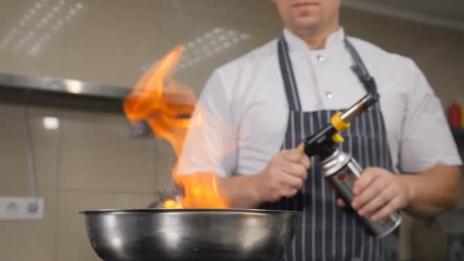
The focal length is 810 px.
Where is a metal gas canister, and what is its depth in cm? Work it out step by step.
Position in the image: (344, 185)
Endpoints: (328, 156), (388, 233)
Size in pixels = √((388 − 328)² + (233 − 156)²) = 98 px
Actual size ≈ 16.9 cm
Depth = focal length × actual size / size in pixels = 810 × 16.9 / 98 = 139.7 cm
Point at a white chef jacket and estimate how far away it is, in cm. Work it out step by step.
Position in the image: (322, 85)
Endpoints: (194, 113), (439, 101)
Size in pixels = √((439 − 194)² + (113 − 101)²) = 245 px
Actual size ≈ 48.6 cm
Depth = focal length × actual size / size in pixels = 810 × 48.6 / 245 = 160.7 cm
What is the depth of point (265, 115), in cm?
157.0
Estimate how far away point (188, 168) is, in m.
1.578
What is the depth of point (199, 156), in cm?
159.4
